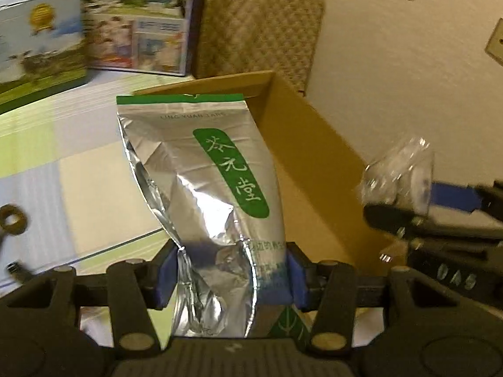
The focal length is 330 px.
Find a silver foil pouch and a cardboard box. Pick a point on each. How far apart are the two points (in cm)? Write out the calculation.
Silver foil pouch: pixel (199, 158), depth ≈ 15.0 cm
Cardboard box: pixel (11, 46), depth ≈ 42.2 cm
Difference across the image ≈ 40.0 cm
Depth difference = 42.2 - 15.0 = 27.2 cm
Straight-line distance = sqrt(difference across the image^2 + depth difference^2) = sqrt(40.0^2 + 27.2^2) = 48.4 cm
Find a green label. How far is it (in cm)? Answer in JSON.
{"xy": [216, 142], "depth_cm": 16.0}
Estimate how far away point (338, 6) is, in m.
0.81
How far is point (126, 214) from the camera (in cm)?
41.2
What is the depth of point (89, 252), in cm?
36.6
